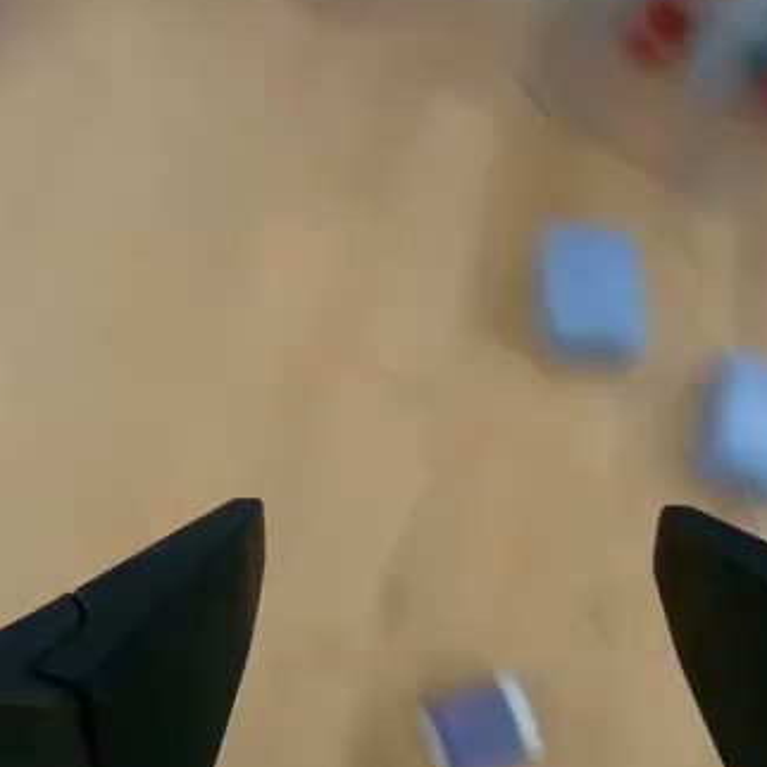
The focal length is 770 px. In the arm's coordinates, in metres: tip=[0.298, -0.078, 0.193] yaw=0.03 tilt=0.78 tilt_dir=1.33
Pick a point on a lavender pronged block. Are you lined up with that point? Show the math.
Lavender pronged block: pixel (477, 718)
Spot straight below the gripper: (281, 655)
Offset right in the image ≈ 0.066 m
Offset up in the image ≈ -0.023 m
Image right, in the arm's axes = (cos(yaw), sin(yaw)) = (cos(0.03), sin(0.03)) = (1.000, 0.030)
Image up, in the arm's axes = (-sin(yaw), cos(yaw)) = (-0.030, 1.000)
Move = offset right * image right + offset up * image up = 0.066 * (1.000, 0.030) + (-0.023) * (-0.030, 1.000) = (0.067, -0.021) m
Goal = tip + move = (0.298, -0.078) + (0.067, -0.021) = (0.365, -0.099) m
Length of the move = sqrt(0.067^2 + (-0.021)^2) = 0.070 m
Lined up (within 0.02 m)? 0.070 >= 0.02, so no
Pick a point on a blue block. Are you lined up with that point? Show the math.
Blue block: pixel (594, 325)
Spot straight below the gripper: (281, 655)
Offset right in the image ≈ 0.127 m
Offset up in the image ≈ 0.138 m
Image right, in the arm's axes = (cos(yaw), sin(yaw)) = (cos(0.03), sin(0.03)) = (1.000, 0.030)
Image up, in the arm's axes = (-sin(yaw), cos(yaw)) = (-0.030, 1.000)
Move = offset right * image right + offset up * image up = 0.127 * (1.000, 0.030) + 0.138 * (-0.030, 1.000) = (0.123, 0.142) m
Goal = tip + move = (0.298, -0.078) + (0.123, 0.142) = (0.421, 0.064) m
Length of the move = sqrt(0.123^2 + 0.142^2) = 0.188 m
Lined up (within 0.02 m)? 0.188 >= 0.02, so no
